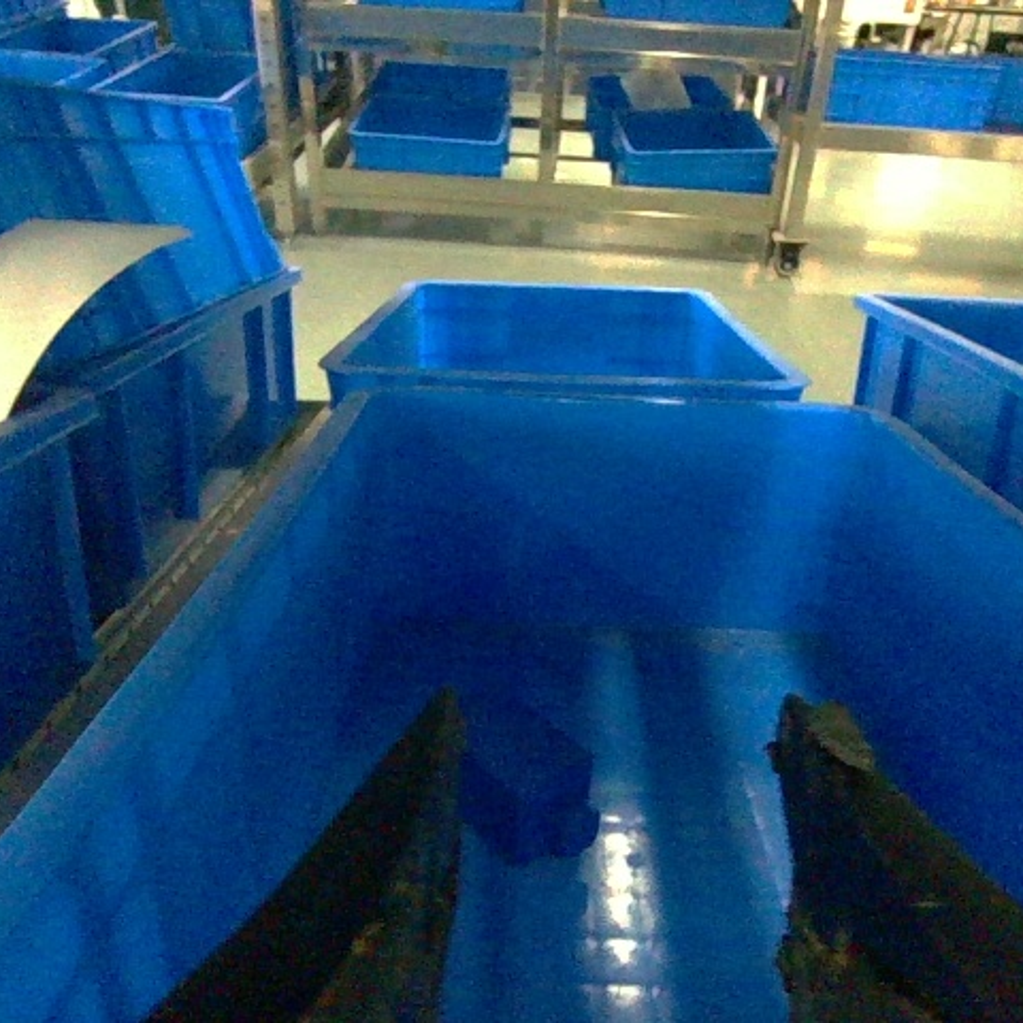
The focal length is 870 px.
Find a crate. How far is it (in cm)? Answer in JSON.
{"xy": [644, 342], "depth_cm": 94.7}
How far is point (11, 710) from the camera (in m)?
0.43
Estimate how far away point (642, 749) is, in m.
0.46
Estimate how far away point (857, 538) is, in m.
0.51
